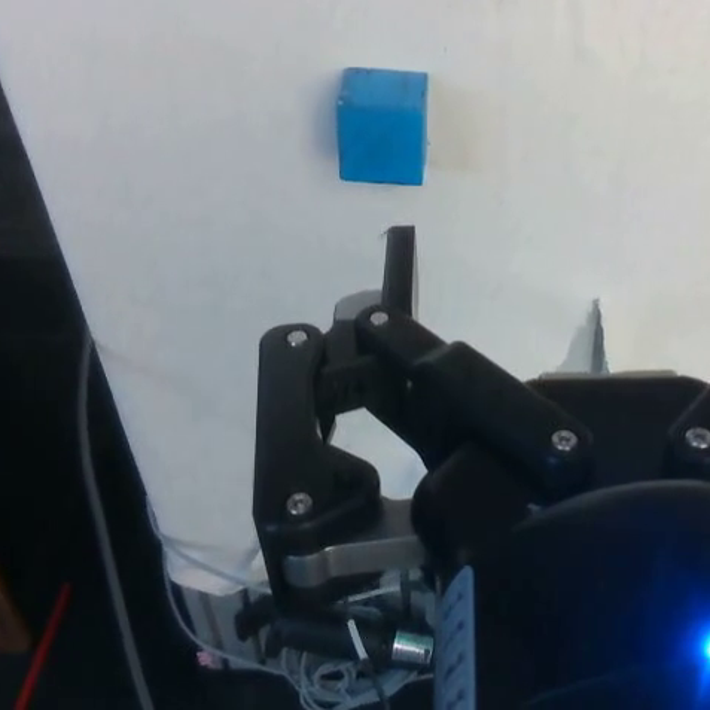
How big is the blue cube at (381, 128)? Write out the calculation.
True size: about 6.6 cm
Opposite edges: (381, 70), (381, 182)
Size in the image = 182 - 70 = 112 px
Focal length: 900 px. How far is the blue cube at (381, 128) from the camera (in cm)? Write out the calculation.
Depth = focal length * true size / size in the image = 900 * 6.6 / 112 = 53.0 cm
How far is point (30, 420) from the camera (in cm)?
134.7
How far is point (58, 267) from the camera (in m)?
1.550
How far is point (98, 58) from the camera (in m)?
0.547
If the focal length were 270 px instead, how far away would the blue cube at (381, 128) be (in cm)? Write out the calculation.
Depth = focal length * true size / size in the image = 270 * 6.6 / 112 = 15.9 cm
